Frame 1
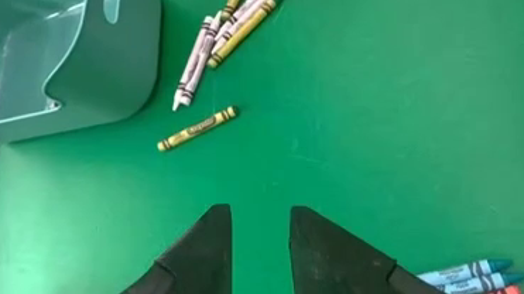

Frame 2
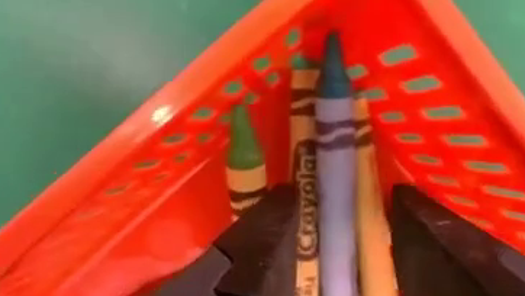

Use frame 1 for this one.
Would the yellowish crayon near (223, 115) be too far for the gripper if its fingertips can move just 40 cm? no
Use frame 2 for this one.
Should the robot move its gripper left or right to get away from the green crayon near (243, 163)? right
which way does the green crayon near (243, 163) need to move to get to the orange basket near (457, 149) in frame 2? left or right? right
